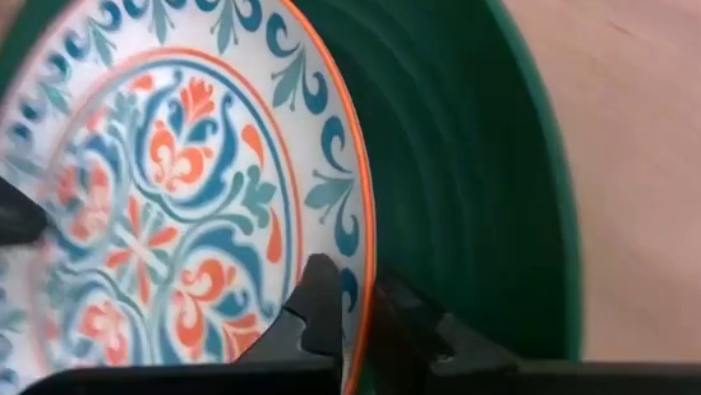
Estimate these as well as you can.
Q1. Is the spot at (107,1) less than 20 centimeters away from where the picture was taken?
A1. yes

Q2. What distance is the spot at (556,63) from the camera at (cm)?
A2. 11.5 centimeters

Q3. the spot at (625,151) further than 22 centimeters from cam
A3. no

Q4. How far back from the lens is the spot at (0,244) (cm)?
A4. 15.4 centimeters

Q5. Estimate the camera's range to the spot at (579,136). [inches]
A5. 4.4 inches

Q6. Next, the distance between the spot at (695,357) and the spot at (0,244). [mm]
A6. 225 millimeters

